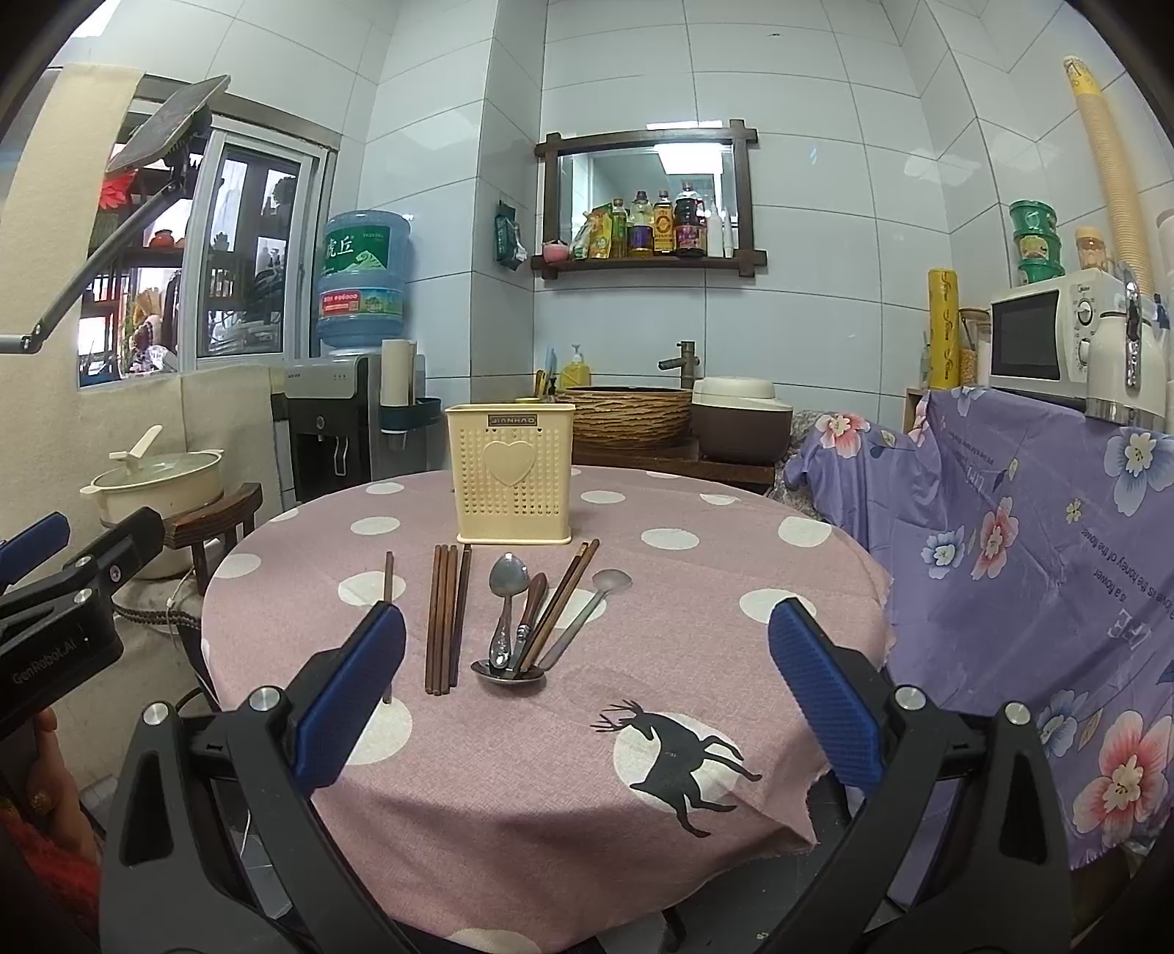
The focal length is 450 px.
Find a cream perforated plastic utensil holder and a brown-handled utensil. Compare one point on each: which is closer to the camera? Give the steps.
Cream perforated plastic utensil holder: at (511, 452), depth ≈ 49.1 cm
Brown-handled utensil: at (536, 594), depth ≈ 38.8 cm
Compare the depths: 38.8 < 49.1
Closer: brown-handled utensil
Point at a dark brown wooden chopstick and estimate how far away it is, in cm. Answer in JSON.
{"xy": [467, 555], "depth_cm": 47.2}
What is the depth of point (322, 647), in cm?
28.8
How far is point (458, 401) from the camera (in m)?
1.240
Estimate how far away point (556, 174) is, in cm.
136.4
